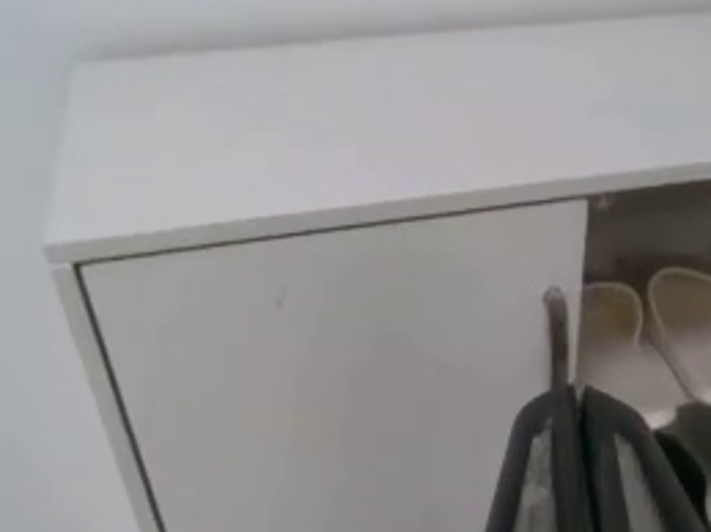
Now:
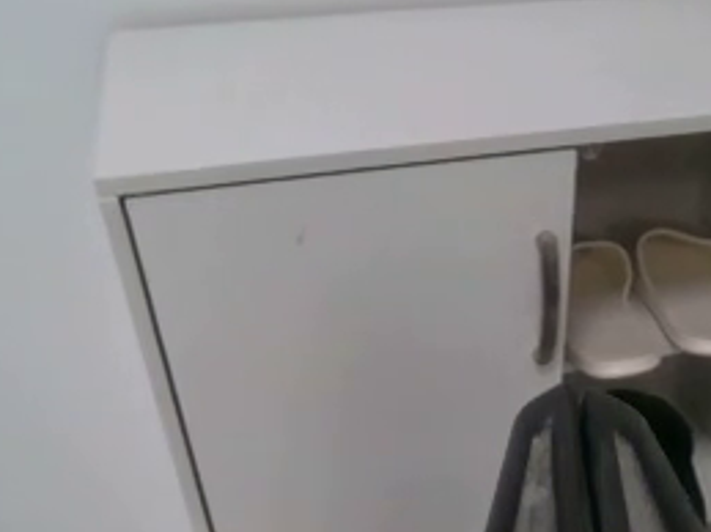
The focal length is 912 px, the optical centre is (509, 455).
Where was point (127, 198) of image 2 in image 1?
[82, 265]
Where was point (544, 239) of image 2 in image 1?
[552, 296]
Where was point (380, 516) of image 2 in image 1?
out of view
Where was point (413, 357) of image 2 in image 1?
[407, 423]
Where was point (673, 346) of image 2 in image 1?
[689, 396]
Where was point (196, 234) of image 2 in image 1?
[161, 300]
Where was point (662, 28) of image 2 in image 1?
[676, 55]
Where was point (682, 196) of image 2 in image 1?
[693, 226]
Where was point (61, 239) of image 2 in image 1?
[29, 283]
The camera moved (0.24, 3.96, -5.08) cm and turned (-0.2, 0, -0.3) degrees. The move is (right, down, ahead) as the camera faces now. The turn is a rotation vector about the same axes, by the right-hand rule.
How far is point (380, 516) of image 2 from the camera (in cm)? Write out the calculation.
In image 1: out of view, so can't triangulate
Estimated depth ≈ 63.0 cm
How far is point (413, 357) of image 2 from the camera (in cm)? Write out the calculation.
In image 1: (407, 423)
Lens distortion: small
With the camera's turn undone = (407, 423) rotated by (0.2, 0, 0.3) degrees = (407, 419)
Parallax in y = 419 - 357 = 62 px
Pixels from centre = 419 - 455 = -36 px
Depth = (focal length × move down - pixels from centre × move ahead) / parallax = (912 × 3.96 - (-36) × (-5.08)) / 62 = (3611.52 - 182.88) / 62 = 3428.64 / 62 = 55.3 cm
